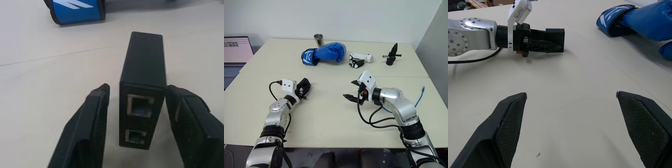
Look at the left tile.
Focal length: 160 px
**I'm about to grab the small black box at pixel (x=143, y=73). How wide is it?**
approximately 2.1cm

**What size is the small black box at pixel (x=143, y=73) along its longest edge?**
approximately 7.8cm

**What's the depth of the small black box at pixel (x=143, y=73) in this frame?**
approximately 8.0cm

